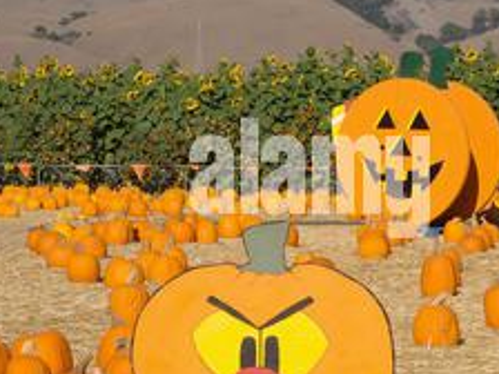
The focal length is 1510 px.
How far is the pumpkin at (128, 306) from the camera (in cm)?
1062.5
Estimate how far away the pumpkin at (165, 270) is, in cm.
1253.1
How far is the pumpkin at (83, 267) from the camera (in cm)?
1303.1
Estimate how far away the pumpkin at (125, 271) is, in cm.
1239.5
